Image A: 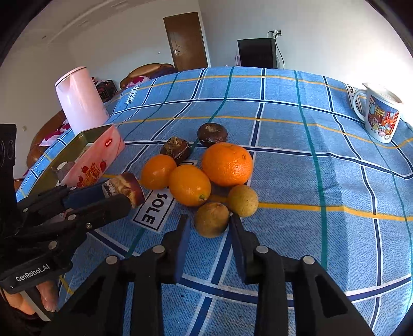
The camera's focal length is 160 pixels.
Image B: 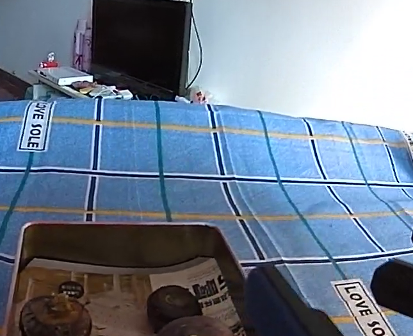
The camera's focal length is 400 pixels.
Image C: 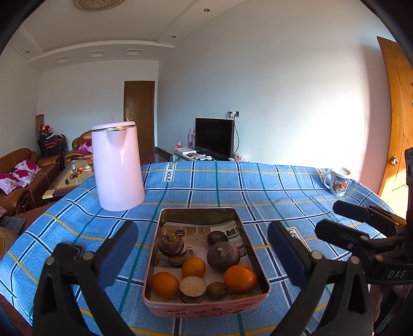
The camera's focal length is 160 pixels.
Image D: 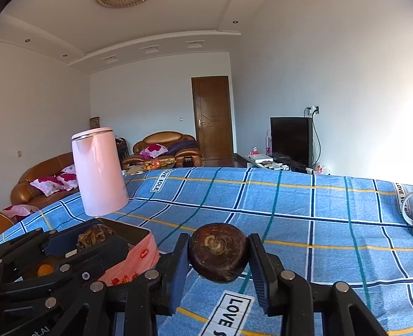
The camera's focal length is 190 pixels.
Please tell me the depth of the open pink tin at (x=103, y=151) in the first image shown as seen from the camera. Around 20.5 centimetres
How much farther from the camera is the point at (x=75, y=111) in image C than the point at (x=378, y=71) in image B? 143.2 centimetres
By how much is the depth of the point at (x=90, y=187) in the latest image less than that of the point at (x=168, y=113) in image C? 306.7 centimetres
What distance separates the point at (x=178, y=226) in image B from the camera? Around 29.7 centimetres
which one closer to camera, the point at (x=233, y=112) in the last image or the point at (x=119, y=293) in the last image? The point at (x=119, y=293) in the last image
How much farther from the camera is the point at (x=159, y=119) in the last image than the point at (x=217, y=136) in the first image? 403.5 centimetres
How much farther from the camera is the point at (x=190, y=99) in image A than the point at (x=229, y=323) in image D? 19.3 centimetres
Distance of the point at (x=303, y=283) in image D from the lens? Around 6.2 centimetres
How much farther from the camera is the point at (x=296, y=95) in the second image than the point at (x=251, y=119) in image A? 133.9 centimetres
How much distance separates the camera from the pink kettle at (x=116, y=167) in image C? Around 33.0 centimetres
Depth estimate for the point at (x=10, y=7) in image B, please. Around 333.0 centimetres
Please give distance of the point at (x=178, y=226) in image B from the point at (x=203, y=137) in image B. Around 23.7 centimetres
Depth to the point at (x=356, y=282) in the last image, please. Around 14.0 centimetres
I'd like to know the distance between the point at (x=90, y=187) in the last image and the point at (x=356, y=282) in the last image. Around 55.3 centimetres
